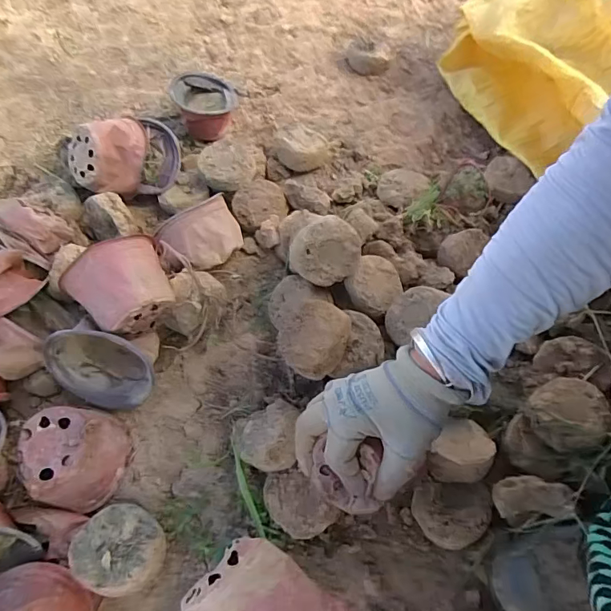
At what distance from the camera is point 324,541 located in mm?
433

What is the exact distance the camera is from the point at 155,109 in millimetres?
747

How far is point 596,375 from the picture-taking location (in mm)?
466

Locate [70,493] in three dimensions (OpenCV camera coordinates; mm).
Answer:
(-218, 175, 426)

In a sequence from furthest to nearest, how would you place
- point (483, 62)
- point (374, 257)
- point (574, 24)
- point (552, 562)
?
point (483, 62)
point (574, 24)
point (374, 257)
point (552, 562)

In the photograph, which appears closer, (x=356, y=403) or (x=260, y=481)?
(x=356, y=403)

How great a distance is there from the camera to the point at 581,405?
17.23 inches

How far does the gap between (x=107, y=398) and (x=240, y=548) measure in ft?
0.84

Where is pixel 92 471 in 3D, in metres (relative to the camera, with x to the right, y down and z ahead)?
(-0.200, 0.156, 0.431)

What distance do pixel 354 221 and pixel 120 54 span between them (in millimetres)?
602

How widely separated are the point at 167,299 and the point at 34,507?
23.2 centimetres

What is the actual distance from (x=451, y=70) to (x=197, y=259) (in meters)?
0.55

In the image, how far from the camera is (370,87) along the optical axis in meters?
0.77

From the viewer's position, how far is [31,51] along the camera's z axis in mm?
833

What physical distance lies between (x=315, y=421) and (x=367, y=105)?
576mm

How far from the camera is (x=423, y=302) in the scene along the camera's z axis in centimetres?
47.9

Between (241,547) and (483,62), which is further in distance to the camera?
(483,62)

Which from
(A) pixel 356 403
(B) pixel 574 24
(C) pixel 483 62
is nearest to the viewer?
(A) pixel 356 403

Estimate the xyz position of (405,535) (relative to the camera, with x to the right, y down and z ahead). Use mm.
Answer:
(96, 221, 440)

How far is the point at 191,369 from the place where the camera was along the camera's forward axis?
0.52 m

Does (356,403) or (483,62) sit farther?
(483,62)

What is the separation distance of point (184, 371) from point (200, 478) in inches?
4.62

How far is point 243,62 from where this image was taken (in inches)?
31.62
